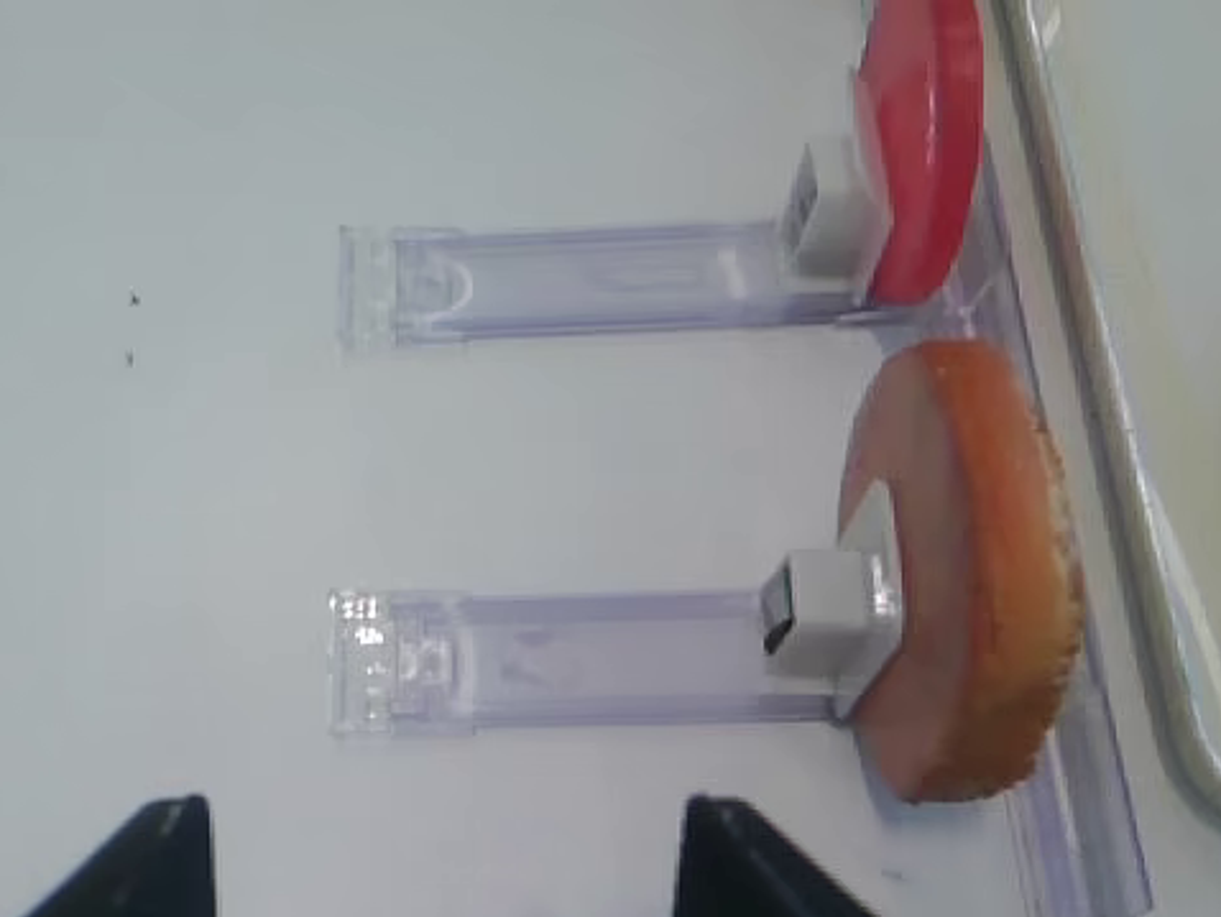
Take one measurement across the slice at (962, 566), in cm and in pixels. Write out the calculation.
Physical size: about 8.9 cm
Edge pixels: (948, 340), (977, 794)
Size in the image = sqrt((977 - 948)^2 + (794 - 340)^2) = 455 px
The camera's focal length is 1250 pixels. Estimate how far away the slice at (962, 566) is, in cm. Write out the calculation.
Depth = focal length * physical size / size in the image = 1250 * 8.9 / 455 = 24.5 cm
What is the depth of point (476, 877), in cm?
29.7
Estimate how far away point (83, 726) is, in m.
0.318
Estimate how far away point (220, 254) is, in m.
0.374
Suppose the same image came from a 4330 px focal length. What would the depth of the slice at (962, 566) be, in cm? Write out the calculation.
Depth = focal length * physical size / size in the image = 4330 * 8.9 / 455 = 84.7 cm
